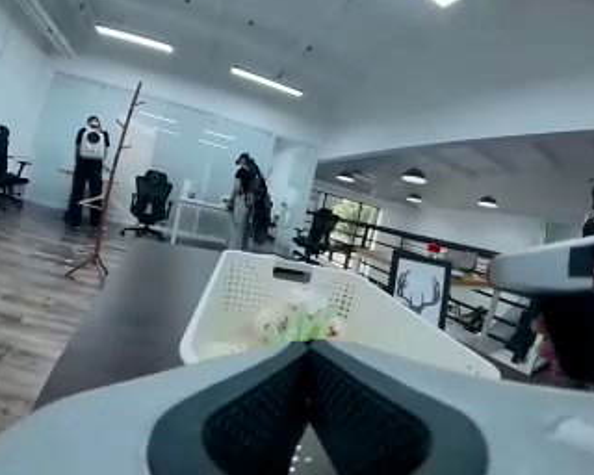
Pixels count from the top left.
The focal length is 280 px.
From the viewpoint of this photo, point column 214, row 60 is 4517 mm away.
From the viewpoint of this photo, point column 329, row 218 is 4585 mm away.
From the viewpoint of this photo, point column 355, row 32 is 3374 mm away.
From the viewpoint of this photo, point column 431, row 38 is 3007 mm away.
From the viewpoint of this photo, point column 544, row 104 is 1902 mm away.
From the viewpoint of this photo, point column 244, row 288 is 489 mm away.
